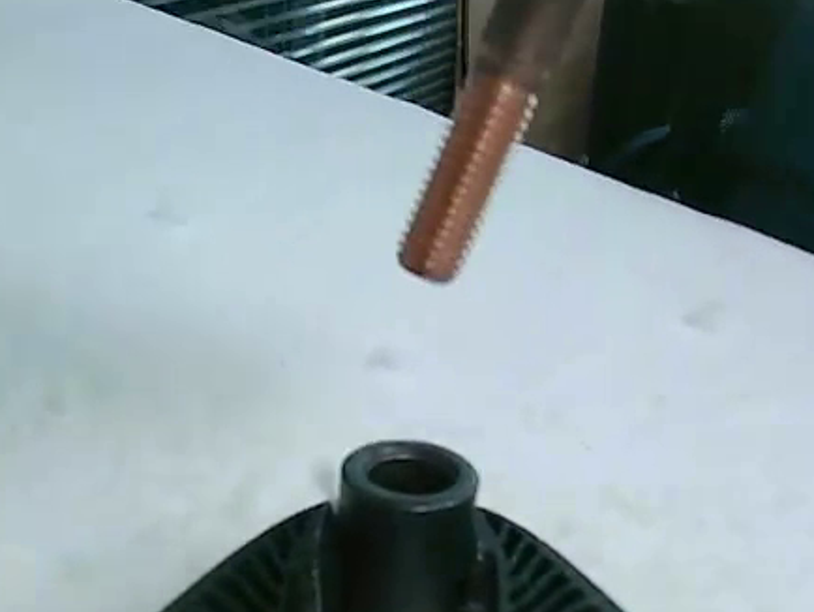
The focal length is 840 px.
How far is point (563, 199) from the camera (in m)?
0.45
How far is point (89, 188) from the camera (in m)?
0.41
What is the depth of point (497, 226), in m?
0.42
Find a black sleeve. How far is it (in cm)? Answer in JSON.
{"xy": [398, 571], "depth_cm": 11.9}
